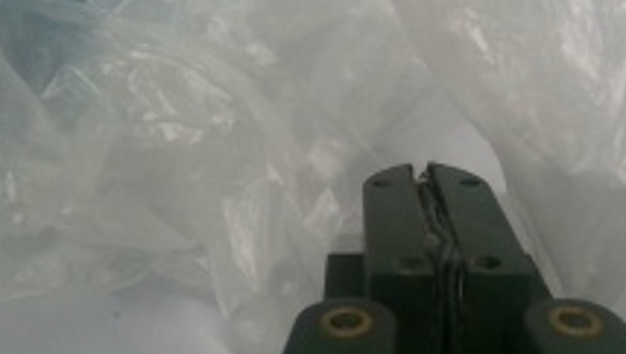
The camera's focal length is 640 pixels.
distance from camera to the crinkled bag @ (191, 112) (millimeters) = 113
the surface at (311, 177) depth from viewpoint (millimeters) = 107
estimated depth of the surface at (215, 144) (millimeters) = 109
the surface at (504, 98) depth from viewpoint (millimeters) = 101
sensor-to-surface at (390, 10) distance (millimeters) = 126
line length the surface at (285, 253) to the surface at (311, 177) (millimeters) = 15
